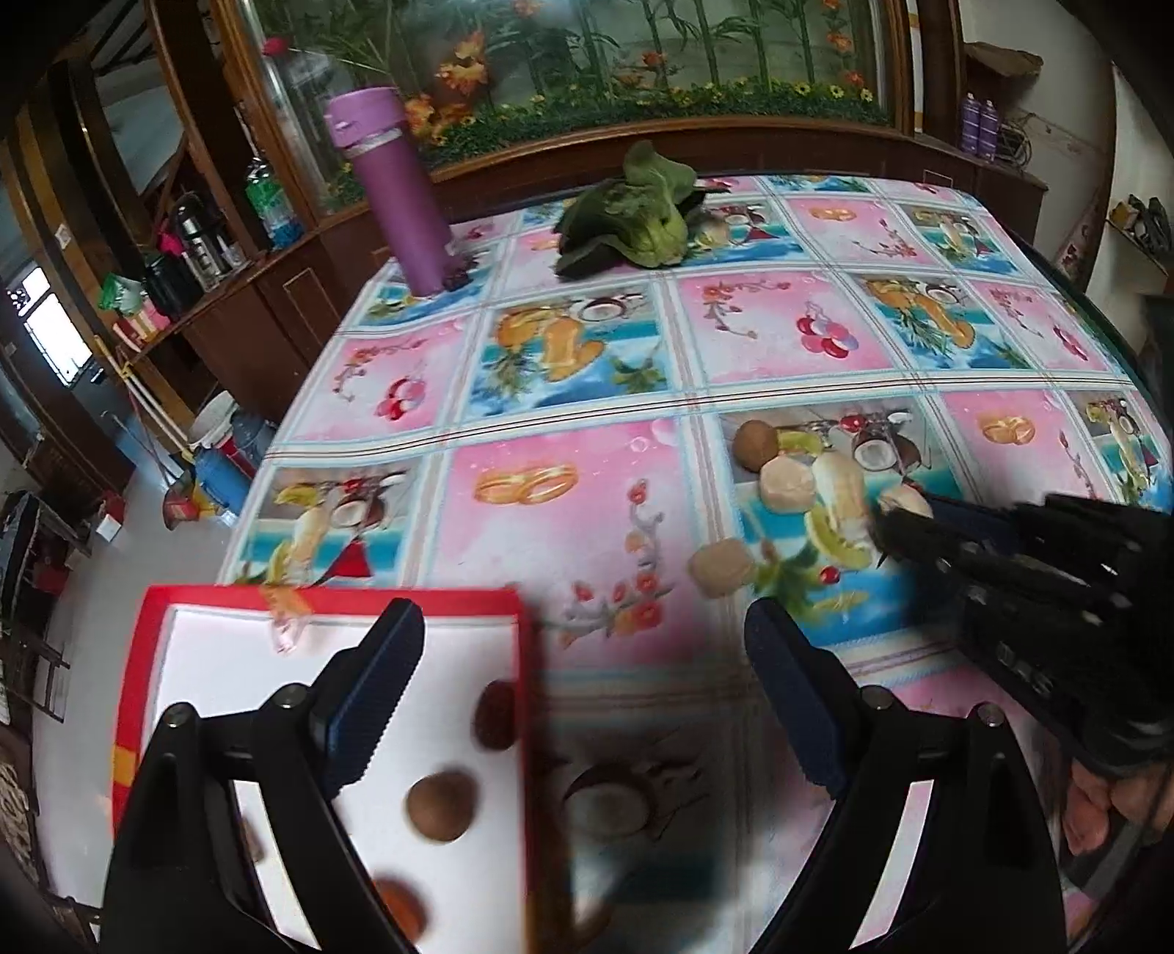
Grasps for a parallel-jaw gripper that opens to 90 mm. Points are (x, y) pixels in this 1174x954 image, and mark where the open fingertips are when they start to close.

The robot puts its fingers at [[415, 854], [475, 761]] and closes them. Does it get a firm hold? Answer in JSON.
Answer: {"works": true}

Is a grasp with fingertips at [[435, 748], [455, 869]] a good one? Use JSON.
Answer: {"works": true}

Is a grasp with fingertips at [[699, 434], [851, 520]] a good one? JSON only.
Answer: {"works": true}

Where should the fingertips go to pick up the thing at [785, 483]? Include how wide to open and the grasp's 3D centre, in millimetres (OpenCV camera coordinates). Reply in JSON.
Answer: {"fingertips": [[732, 494], [814, 456]], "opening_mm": 47, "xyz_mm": [87, -4, 192]}

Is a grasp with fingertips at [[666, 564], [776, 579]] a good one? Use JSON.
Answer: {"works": true}

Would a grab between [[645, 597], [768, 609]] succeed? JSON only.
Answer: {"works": false, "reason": "slips"}

